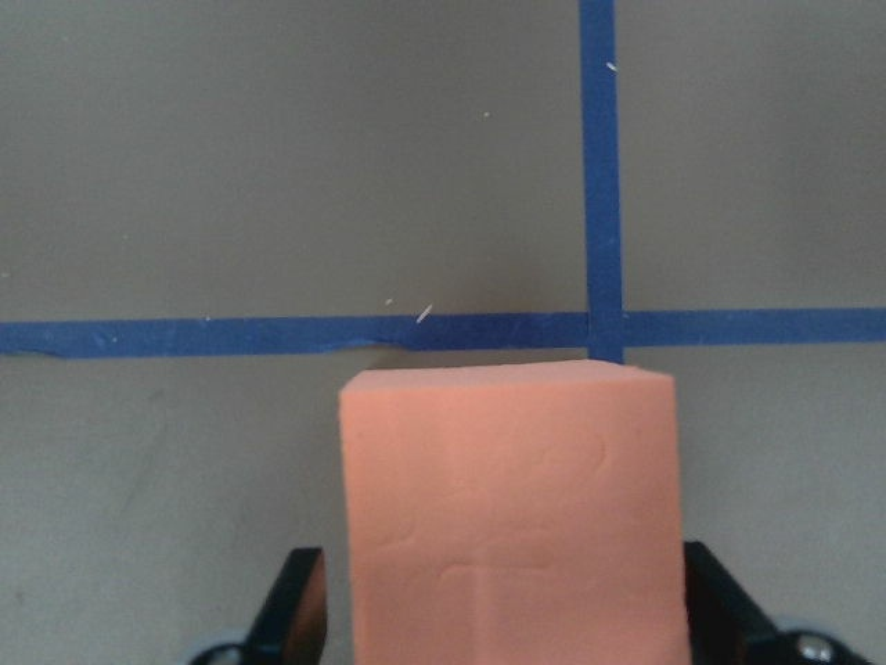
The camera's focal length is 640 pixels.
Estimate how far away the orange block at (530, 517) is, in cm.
11.6
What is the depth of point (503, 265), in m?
0.175
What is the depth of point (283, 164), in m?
0.171
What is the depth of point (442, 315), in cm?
17.4
